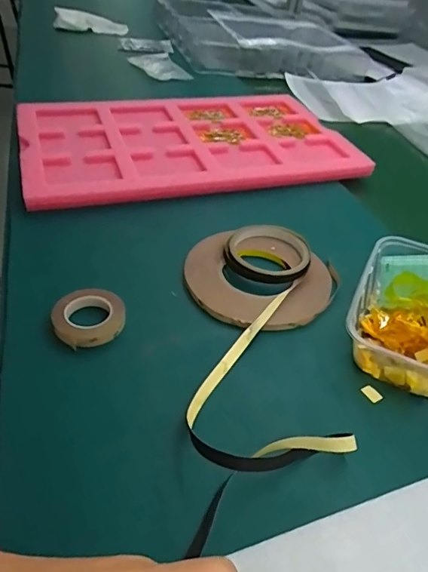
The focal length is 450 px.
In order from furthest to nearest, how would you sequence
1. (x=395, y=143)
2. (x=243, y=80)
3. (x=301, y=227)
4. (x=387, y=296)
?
(x=243, y=80) → (x=395, y=143) → (x=301, y=227) → (x=387, y=296)

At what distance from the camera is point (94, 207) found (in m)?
0.560

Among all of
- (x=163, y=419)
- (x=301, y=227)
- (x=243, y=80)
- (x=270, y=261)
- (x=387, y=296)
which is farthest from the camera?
(x=243, y=80)

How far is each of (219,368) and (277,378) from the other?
52mm

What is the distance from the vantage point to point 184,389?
0.366 m

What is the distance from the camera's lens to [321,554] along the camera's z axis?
27.4cm

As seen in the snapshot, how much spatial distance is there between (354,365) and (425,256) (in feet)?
0.453

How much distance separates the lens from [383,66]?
1.093 m

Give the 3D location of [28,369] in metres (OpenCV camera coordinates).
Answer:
(-0.156, 0.070, 0.374)

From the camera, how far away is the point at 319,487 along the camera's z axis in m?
0.310

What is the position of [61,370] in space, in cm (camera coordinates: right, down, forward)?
(-13.0, 7.2, 38.1)

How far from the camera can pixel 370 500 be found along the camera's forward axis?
30.2 cm

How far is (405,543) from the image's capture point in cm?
28.4

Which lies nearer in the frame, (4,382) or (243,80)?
(4,382)

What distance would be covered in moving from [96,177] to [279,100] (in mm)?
414

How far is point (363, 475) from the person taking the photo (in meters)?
0.319

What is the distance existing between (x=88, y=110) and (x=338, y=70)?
0.648 meters

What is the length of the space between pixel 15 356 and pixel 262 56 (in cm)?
86.4

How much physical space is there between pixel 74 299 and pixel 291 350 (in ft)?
0.678

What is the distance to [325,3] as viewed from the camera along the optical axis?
1.446 m

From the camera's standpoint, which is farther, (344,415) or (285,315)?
(285,315)

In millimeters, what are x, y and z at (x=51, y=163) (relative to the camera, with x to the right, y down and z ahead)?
(-223, -168, 614)
